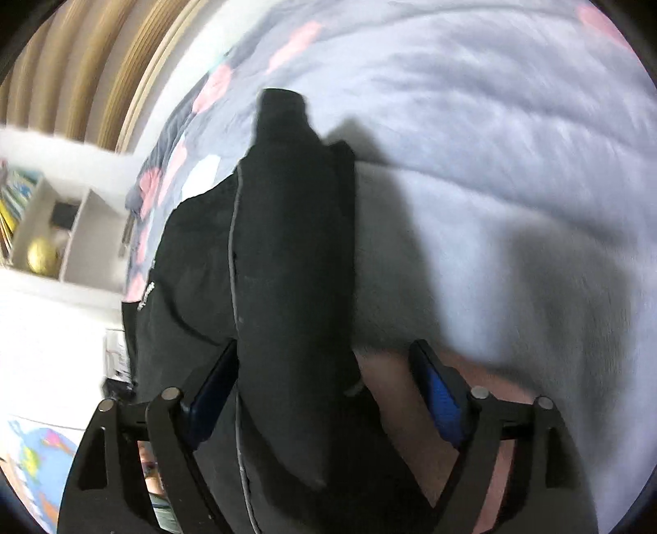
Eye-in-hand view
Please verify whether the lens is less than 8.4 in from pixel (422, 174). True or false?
true
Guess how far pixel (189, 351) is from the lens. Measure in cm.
Pixel (189, 351) sits about 14.4 cm away.
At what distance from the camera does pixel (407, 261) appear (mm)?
Looks like 119 mm.
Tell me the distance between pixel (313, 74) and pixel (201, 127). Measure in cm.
Around 50.6 cm, point to point.
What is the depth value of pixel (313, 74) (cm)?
About 23.1 cm.
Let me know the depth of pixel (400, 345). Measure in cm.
It's roughly 11.5 cm from the lens.
